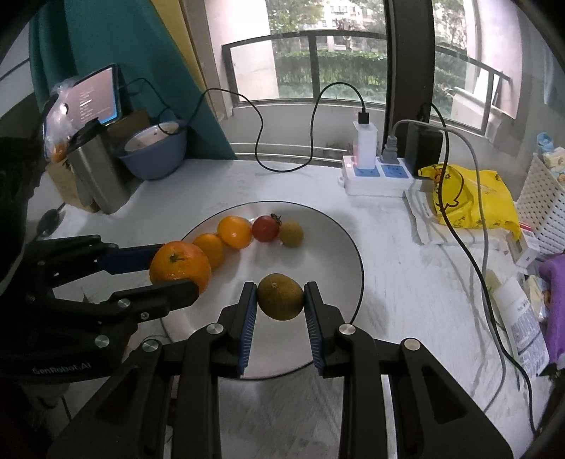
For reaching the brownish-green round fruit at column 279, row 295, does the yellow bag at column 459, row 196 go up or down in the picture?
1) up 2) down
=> 2) down
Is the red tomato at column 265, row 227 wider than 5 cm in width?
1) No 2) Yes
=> 1) No
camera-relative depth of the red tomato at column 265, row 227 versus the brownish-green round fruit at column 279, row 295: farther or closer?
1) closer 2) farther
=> 2) farther
